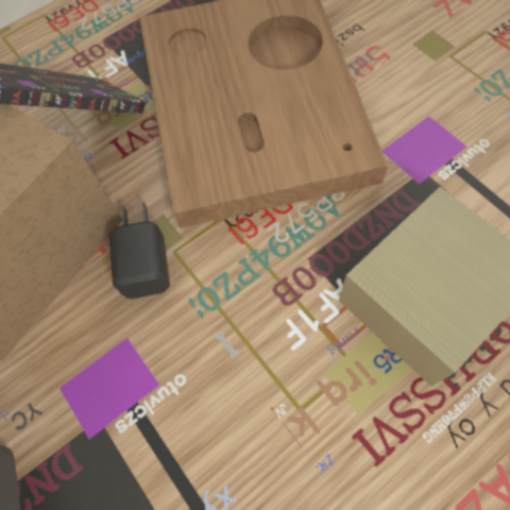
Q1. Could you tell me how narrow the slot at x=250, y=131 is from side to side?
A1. 13 mm

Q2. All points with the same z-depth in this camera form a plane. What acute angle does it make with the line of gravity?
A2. 65 degrees

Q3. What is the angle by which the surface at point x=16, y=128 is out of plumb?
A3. 90 degrees

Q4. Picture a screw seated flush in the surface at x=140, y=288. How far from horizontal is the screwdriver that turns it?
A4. 0 degrees

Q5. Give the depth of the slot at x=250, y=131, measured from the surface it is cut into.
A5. 8 mm

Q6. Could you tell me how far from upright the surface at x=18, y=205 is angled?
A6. 1 degree

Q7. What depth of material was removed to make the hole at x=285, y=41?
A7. 12 mm

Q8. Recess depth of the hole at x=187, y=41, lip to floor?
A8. 3 mm

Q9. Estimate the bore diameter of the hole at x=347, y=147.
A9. 6 mm

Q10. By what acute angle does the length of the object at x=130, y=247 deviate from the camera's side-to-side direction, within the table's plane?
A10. 79 degrees

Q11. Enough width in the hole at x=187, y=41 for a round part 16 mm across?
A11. yes

